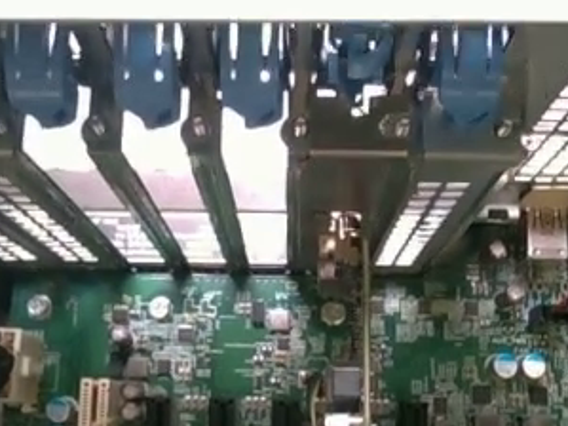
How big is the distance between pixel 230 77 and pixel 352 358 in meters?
0.135

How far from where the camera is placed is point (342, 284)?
0.240 meters

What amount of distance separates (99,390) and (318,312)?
76 millimetres

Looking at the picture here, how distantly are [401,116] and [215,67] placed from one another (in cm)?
3.8

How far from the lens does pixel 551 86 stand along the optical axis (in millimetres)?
156

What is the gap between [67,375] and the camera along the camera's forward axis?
245 millimetres

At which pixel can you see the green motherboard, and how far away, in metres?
(557, 404), 0.242 metres

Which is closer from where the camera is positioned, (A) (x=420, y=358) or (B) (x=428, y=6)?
(B) (x=428, y=6)

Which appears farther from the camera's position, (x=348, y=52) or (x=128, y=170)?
(x=128, y=170)

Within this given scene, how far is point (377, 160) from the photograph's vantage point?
0.502 feet

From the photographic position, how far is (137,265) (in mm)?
251

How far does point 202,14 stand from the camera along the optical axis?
11.5 cm

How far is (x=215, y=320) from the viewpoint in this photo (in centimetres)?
25.1

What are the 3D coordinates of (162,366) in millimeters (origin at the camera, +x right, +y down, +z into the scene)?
(-41, 51, 245)

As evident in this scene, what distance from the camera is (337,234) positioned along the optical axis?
0.200 metres

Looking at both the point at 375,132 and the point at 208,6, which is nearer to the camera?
the point at 208,6

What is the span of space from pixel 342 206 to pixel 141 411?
10.2cm

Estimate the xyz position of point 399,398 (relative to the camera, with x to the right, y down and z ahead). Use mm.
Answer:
(38, 61, 243)
